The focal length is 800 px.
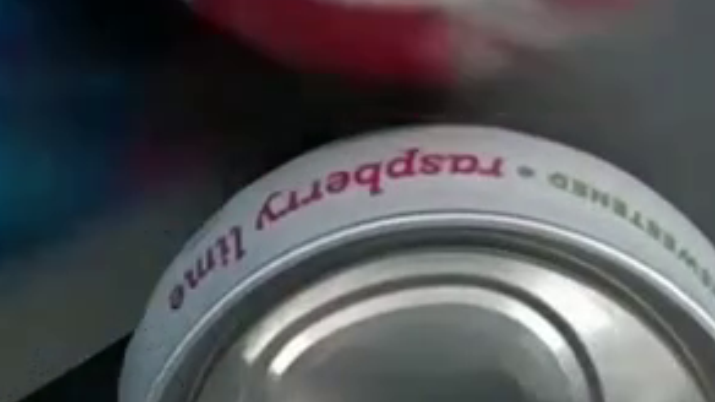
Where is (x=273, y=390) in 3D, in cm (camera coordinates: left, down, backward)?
(0.7, 1.5, -6.1)

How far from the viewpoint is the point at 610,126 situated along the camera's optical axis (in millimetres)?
178

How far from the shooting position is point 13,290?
19.3 centimetres

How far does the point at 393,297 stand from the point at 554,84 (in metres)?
0.128

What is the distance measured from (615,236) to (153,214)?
14.3 cm

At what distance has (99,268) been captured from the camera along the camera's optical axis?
0.191 metres

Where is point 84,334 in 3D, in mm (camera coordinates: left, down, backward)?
(68, 33, -194)

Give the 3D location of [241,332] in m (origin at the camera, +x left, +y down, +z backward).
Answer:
(0.009, 0.010, -0.060)

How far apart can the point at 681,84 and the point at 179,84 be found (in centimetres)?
11.2

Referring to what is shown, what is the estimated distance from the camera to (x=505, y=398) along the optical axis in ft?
0.203

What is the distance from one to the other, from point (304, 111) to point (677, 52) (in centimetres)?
8.3

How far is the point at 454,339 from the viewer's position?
0.199 ft

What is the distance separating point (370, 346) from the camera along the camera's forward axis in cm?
6.0

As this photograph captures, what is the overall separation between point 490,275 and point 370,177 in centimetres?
1.2

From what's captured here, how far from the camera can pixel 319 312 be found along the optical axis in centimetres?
6.0

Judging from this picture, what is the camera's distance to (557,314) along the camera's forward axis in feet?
0.200

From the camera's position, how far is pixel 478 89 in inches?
7.01
